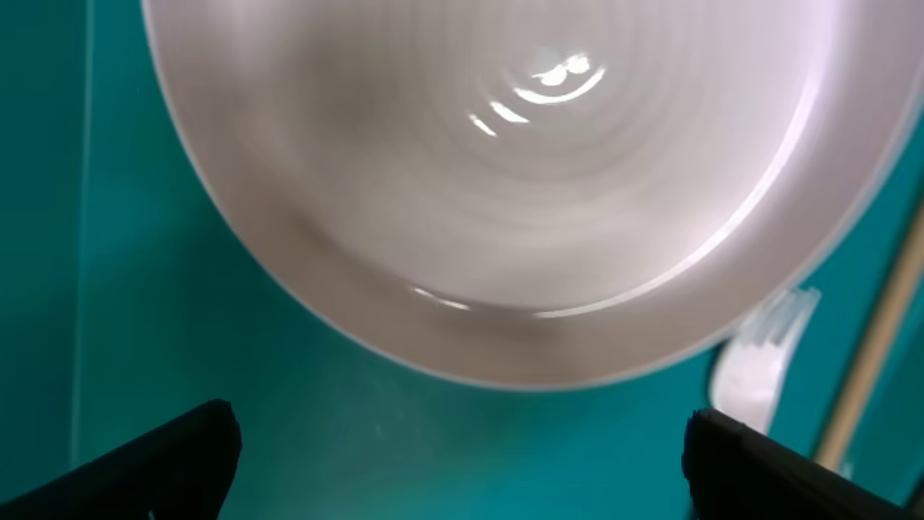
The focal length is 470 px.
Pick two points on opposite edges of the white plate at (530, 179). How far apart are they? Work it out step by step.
Real span ≈ 17.1 cm
Edge pixels: (211, 194), (871, 194)
Span in the image = 871 - 211 = 660 px
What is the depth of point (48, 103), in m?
0.114
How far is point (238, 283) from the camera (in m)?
0.138
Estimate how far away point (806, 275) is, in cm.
15.6
